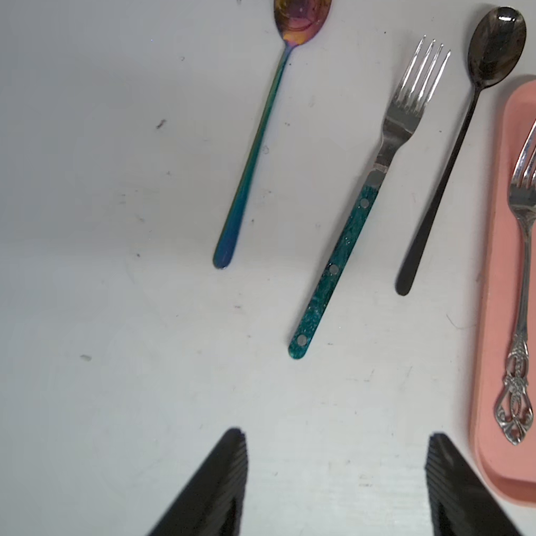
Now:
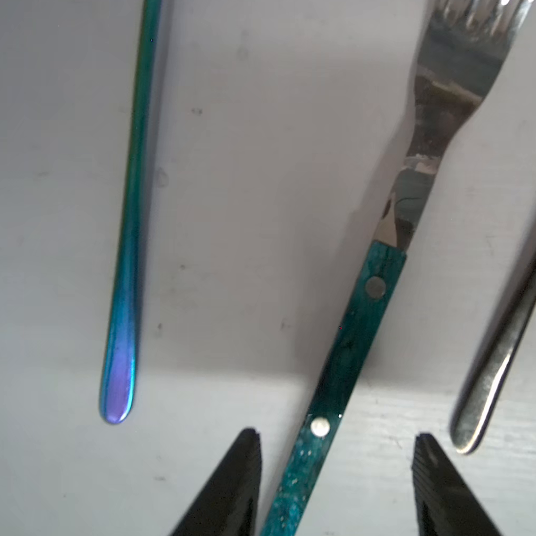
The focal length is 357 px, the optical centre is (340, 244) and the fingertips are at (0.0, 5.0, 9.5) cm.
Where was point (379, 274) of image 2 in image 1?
[366, 197]
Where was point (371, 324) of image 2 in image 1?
[361, 220]
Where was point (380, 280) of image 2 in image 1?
[367, 200]
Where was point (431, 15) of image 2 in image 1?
[390, 102]
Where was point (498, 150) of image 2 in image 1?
[417, 156]
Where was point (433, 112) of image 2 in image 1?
[392, 136]
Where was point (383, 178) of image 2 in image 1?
[369, 163]
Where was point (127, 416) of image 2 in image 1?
[226, 267]
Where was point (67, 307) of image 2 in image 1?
[205, 204]
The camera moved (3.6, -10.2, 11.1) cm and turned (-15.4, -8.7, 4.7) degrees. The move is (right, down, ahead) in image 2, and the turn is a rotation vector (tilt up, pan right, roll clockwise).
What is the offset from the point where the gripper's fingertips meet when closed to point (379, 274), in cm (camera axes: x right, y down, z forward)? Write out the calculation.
Match in image 1: (366, 197)
Lens distortion: small
Corrected for the turn = (366, 197) rotated by (15.4, 8.7, -4.7) degrees = (417, 86)
Parallax in y = 86 − 274 = -188 px
Pixels from centre = 86 − 244 = -158 px
Depth = (focal length × move down − pixels from centre × move ahead) ÷ parallax = (357 × (-10.2) − (-158) × 11.1) ÷ (-188) = (-3641.4 − (-1753.8)) ÷ (-188) = -1887.6 ÷ (-188) = 10.0 cm
Right of the camera = (x − centre x) × depth ÷ focal length = (379 − 340) × 10.0 ÷ 357 = 1.1 cm
Down from the camera = (y − centre y) × depth ÷ focal length = (274 − 244) × 10.0 ÷ 357 = 0.8 cm
Offset = (right, down, depth) − fingertips = (1.1, 0.8, 10.0) − (0.0, 5.0, 9.5) = (1.1, -4.2, 0.5) cm
Between the fingers? no
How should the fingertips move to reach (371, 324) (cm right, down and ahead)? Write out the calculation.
Match in image 1: (361, 220)
Lens distortion: small
Corrected for the turn = (361, 220) rotated by (15.4, 8.7, -4.7) degrees = (413, 113)
Parallax in y = 113 − 324 = -211 px
Pixels from centre = 113 − 244 = -131 px
Depth = (focal length × move down − pixels from centre × move ahead) ÷ parallax = (357 × (-10.2) − (-131) × 11.1) ÷ (-211) = (-3641.4 − (-1454.1)) ÷ (-211) = -2187.3 ÷ (-211) = 10.4 cm
Right of the camera = (x − centre x) × depth ÷ focal length = (371 − 340) × 10.4 ÷ 357 = 0.9 cm
Down from the camera = (y − centre y) × depth ÷ focal length = (324 − 244) × 10.4 ÷ 357 = 2.3 cm
Offset = (right, down, depth) − fingertips = (0.9, 2.3, 10.4) − (0.0, 5.0, 9.5) = (0.9, -2.7, 0.9) cm
Between the fingers? no
